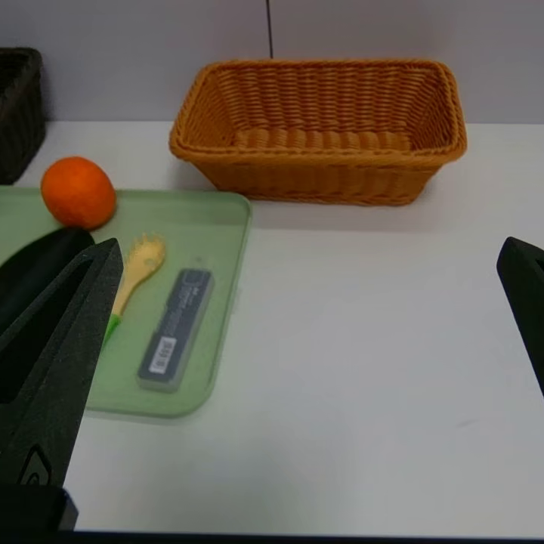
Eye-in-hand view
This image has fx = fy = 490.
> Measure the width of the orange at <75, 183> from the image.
77 mm
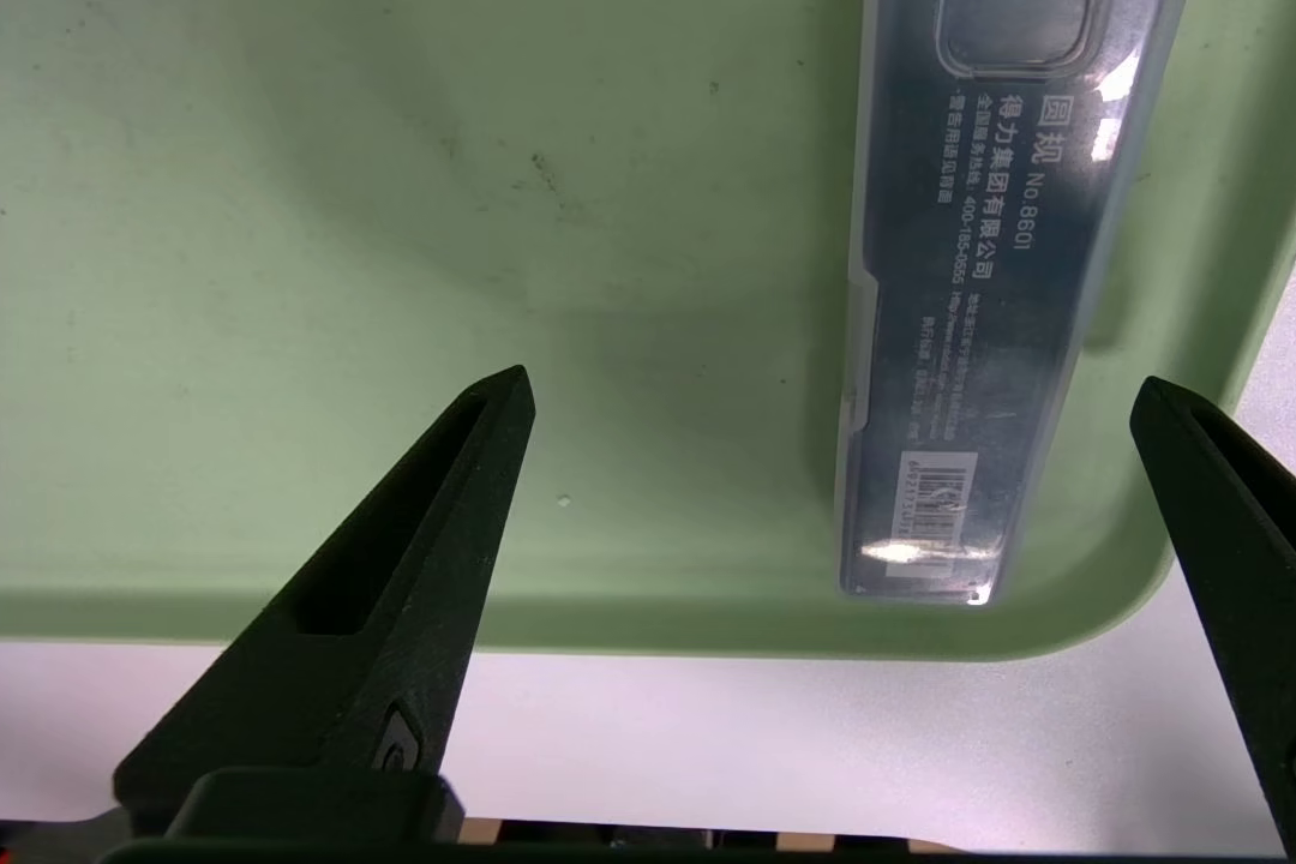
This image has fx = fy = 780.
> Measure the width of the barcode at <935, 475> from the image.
13 mm
